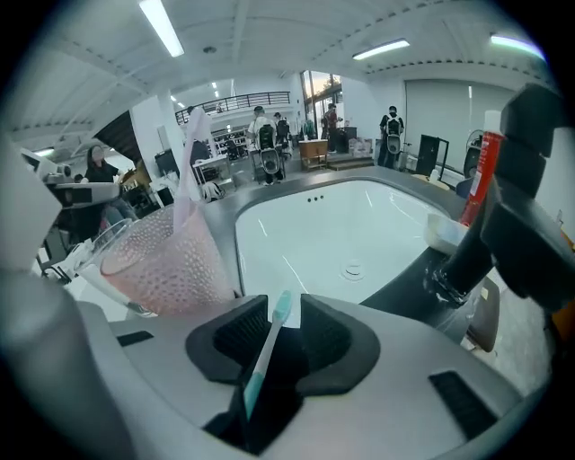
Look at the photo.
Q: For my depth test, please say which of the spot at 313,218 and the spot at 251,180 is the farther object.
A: the spot at 251,180
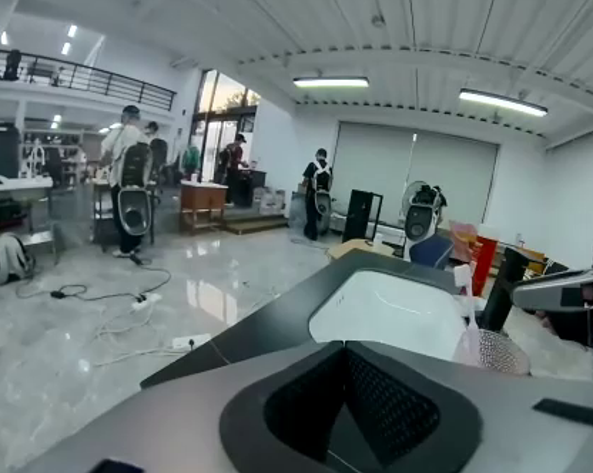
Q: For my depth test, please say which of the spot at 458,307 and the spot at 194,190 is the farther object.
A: the spot at 194,190
